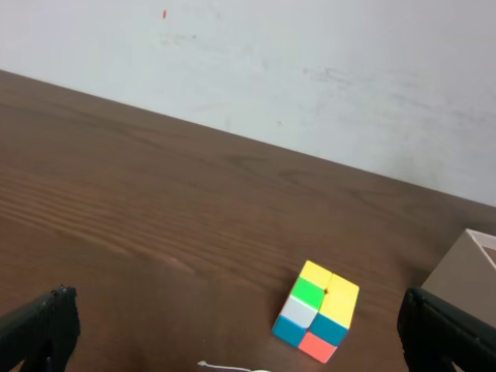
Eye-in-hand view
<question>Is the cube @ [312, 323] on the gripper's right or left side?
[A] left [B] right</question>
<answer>[B] right</answer>
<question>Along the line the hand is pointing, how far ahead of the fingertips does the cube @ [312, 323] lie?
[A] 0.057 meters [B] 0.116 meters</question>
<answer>[B] 0.116 meters</answer>
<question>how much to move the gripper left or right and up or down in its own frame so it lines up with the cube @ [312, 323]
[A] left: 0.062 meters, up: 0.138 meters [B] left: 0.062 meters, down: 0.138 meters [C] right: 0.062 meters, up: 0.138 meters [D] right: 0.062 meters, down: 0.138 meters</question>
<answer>[D] right: 0.062 meters, down: 0.138 meters</answer>
